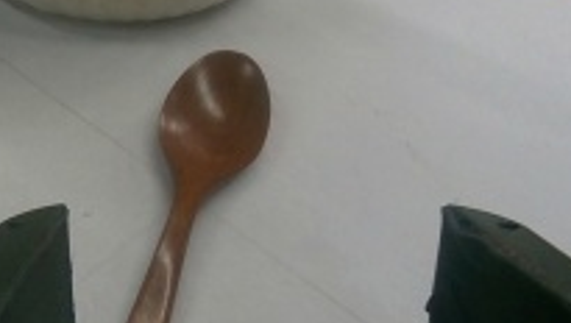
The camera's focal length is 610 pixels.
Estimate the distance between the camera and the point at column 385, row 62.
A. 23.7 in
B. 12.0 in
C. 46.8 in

B

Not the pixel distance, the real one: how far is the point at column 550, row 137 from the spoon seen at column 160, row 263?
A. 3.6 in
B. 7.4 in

B

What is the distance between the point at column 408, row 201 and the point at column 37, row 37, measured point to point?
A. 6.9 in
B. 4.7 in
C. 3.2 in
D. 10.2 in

A

